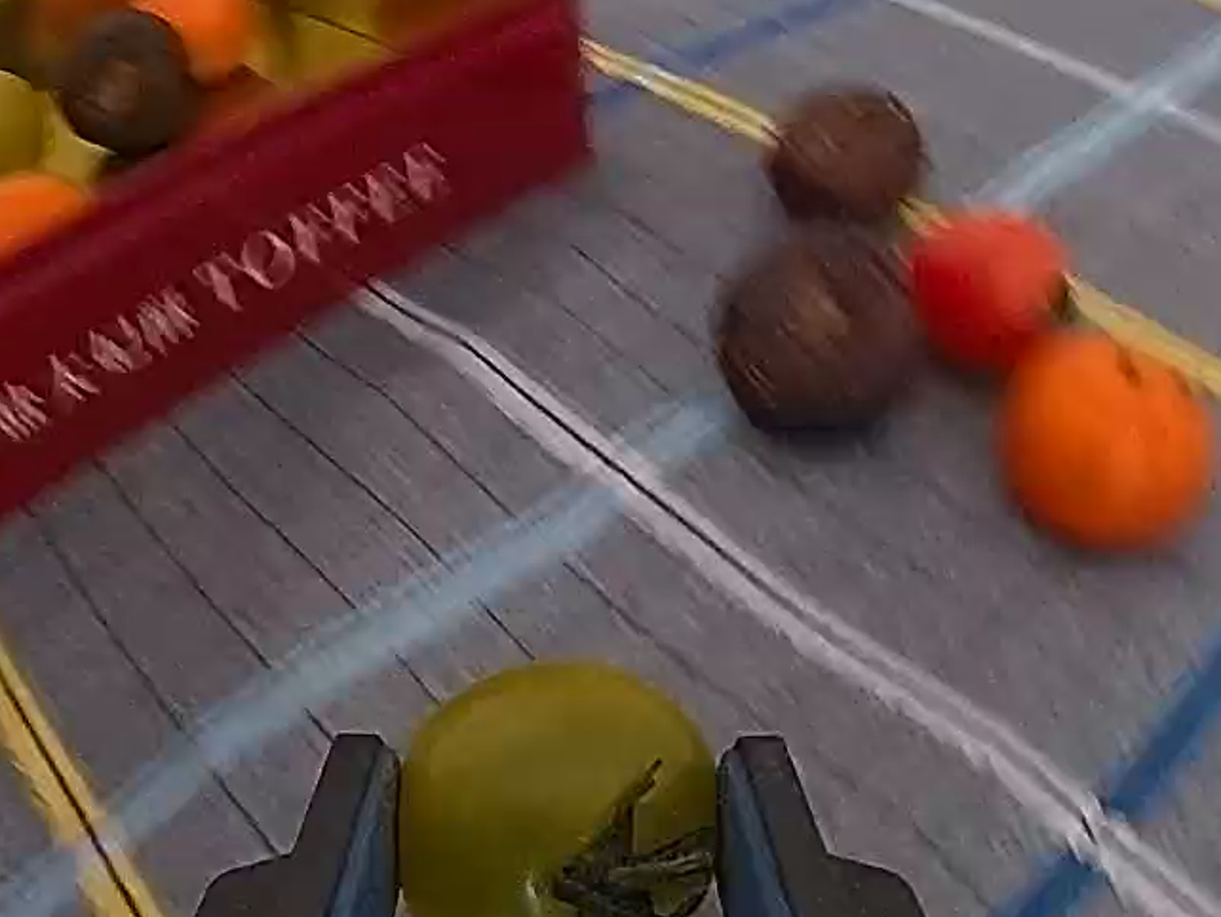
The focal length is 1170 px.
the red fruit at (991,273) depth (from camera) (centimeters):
20.5
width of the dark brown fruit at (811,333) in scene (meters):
0.036
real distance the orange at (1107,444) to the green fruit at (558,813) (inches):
4.6
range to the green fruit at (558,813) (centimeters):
11.0
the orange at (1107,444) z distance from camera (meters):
0.174
